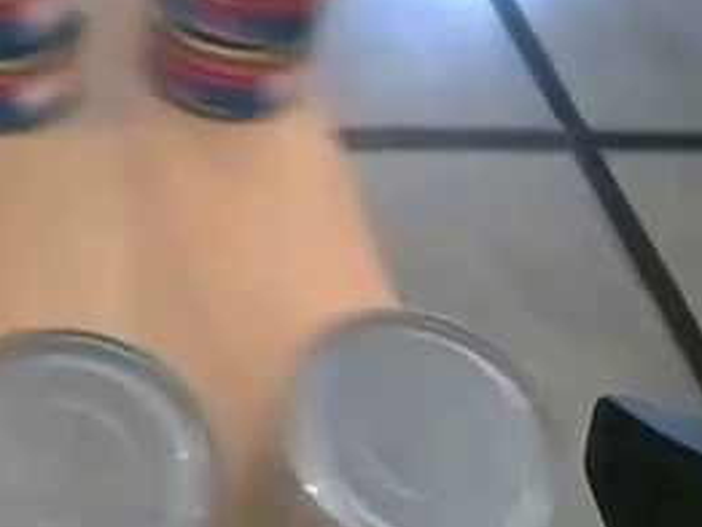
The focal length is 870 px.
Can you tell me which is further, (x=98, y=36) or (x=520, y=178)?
(x=520, y=178)

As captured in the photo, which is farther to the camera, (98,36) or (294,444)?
(98,36)

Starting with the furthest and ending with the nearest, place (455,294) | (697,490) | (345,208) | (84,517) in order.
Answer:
1. (455,294)
2. (345,208)
3. (84,517)
4. (697,490)

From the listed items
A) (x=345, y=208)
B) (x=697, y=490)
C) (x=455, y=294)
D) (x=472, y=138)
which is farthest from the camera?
(x=472, y=138)

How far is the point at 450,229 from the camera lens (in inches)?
73.14

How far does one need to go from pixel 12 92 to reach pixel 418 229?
4.917 ft

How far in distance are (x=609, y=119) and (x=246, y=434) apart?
2080mm

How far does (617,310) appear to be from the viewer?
185.1 cm

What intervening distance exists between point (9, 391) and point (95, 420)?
2.6 cm

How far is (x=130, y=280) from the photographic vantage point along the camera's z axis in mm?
347

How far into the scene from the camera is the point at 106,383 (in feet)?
0.779

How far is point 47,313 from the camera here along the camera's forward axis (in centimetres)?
32.5

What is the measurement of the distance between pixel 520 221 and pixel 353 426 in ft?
5.647

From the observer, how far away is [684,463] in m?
0.097

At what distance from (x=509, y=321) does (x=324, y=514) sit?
1541 millimetres

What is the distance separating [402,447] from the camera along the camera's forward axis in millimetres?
256

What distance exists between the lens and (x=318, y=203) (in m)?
0.404

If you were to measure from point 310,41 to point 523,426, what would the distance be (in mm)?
212

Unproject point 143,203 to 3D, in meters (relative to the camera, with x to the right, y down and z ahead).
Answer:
(-0.091, -0.026, 0.375)

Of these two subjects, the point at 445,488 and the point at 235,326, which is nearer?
the point at 445,488

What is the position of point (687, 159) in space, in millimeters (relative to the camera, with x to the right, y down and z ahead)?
(778, -241, 2235)

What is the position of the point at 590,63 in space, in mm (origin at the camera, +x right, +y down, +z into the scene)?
(594, -508, 2385)

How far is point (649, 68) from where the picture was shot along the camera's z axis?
243.7 centimetres
